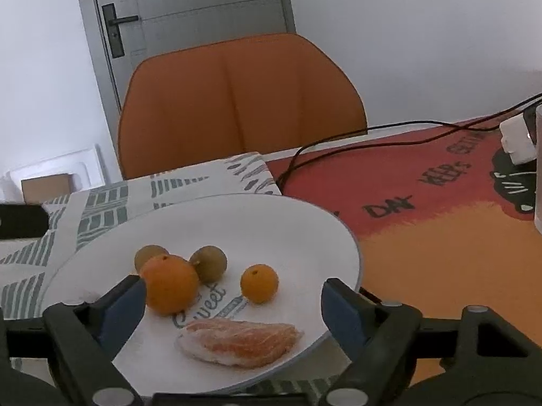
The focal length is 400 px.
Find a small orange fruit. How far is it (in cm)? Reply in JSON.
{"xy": [260, 282], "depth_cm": 24.0}
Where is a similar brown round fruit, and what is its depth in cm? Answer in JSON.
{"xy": [209, 260], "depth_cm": 26.8}
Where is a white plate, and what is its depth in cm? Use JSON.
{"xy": [289, 234], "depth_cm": 28.4}
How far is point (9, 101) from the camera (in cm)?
155.5
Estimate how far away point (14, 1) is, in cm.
141.1
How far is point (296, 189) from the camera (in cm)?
43.3
